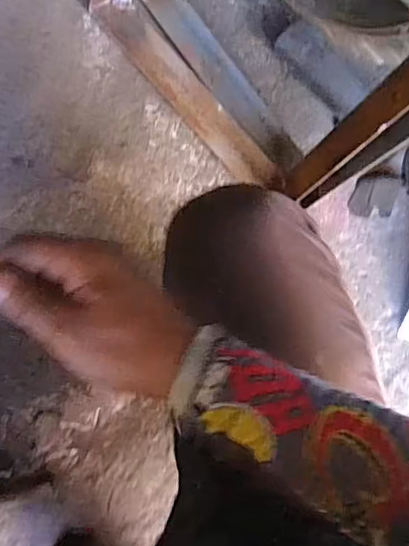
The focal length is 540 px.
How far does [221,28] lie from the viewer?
2.594ft

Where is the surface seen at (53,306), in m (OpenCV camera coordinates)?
(-0.079, 0.017, 0.290)

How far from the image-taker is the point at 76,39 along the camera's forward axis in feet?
2.492

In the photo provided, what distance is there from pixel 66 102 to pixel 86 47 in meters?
0.084

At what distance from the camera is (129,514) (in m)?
0.741

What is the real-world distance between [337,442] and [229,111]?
0.578 m

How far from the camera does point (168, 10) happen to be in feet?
2.480

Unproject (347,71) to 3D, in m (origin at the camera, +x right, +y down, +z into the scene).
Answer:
(0.198, -0.279, 0.729)

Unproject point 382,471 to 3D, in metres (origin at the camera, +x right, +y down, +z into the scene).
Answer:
(0.090, 0.099, 0.277)

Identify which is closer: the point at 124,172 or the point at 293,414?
the point at 293,414

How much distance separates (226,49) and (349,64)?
181 millimetres

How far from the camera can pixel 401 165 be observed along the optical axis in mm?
777

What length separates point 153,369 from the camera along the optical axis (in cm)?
30.4

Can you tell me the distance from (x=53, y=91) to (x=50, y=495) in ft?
1.793

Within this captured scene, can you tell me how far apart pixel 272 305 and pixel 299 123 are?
455 mm

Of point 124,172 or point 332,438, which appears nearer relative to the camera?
point 332,438

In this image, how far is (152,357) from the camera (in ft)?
0.997

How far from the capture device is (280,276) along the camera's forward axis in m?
0.404

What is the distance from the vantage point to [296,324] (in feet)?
1.332

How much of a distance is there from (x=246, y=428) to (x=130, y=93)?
59.7cm
